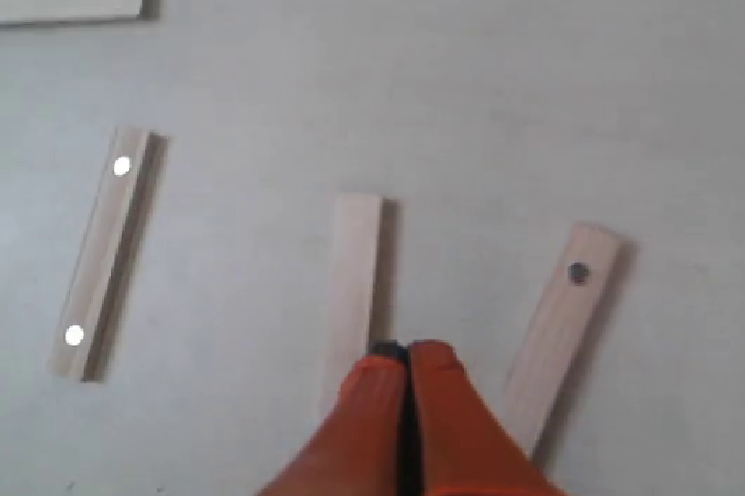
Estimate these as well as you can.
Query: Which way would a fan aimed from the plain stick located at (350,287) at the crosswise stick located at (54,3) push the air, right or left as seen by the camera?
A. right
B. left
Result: B
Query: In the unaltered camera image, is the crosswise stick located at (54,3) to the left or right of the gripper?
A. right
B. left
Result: B
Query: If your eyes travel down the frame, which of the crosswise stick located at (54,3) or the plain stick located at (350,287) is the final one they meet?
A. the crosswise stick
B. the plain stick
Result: B
